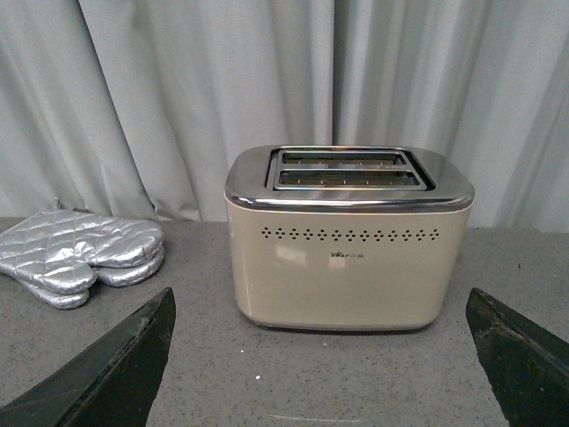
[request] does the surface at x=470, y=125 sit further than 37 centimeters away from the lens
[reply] yes
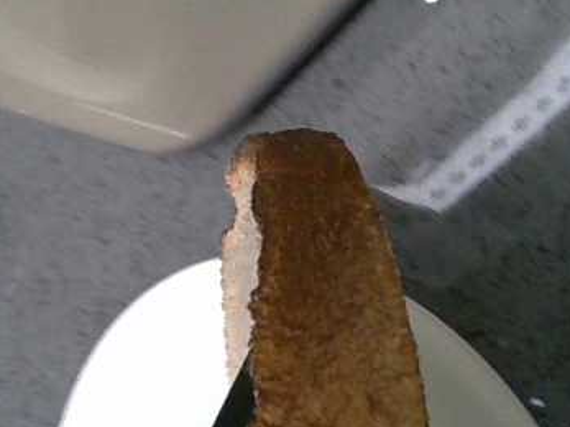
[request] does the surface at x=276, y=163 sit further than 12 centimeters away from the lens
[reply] no
